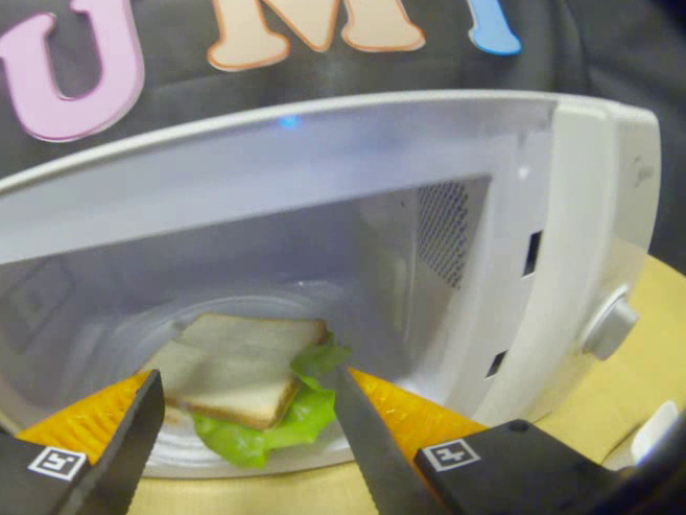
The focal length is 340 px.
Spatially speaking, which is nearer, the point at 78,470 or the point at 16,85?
the point at 78,470

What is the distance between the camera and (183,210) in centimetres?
9.2

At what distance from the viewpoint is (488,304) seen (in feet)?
0.490

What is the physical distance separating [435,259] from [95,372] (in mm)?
282

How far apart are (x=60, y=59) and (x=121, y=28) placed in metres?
0.116

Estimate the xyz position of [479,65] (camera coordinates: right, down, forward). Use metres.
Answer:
(0.295, -0.390, 0.504)

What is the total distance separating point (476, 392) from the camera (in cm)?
18.6

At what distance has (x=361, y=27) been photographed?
0.418m

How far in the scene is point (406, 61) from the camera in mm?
462

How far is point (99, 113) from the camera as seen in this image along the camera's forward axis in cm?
35.6

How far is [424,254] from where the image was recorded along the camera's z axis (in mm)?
196

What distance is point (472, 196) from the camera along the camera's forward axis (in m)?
0.136

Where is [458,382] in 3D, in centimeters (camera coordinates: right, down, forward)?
(7.2, 8.1, 17.6)

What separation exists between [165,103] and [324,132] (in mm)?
437

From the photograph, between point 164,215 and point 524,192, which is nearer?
point 164,215

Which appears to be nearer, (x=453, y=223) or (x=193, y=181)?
(x=193, y=181)

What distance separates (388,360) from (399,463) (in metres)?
0.174

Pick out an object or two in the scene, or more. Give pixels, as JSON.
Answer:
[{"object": "glass turntable", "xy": [118, 345]}, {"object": "microwave", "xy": [546, 199]}]
